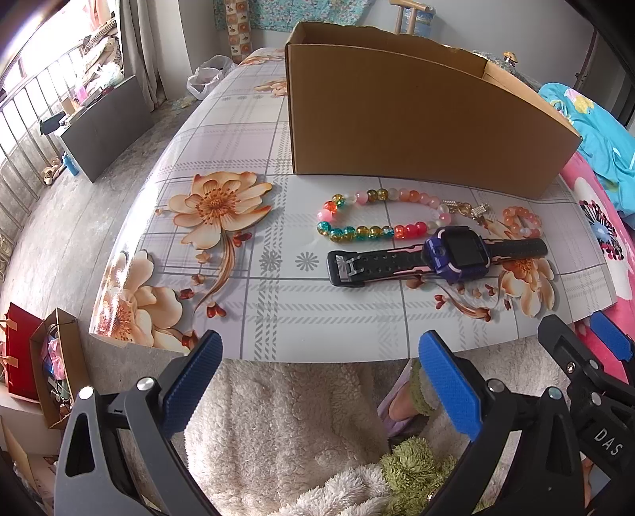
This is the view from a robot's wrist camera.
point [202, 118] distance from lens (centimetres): 25.1
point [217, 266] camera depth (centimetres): 15.6
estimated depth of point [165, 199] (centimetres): 18.2
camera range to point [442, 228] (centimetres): 16.3
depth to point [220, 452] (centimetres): 13.3
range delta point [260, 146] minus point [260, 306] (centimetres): 7.3
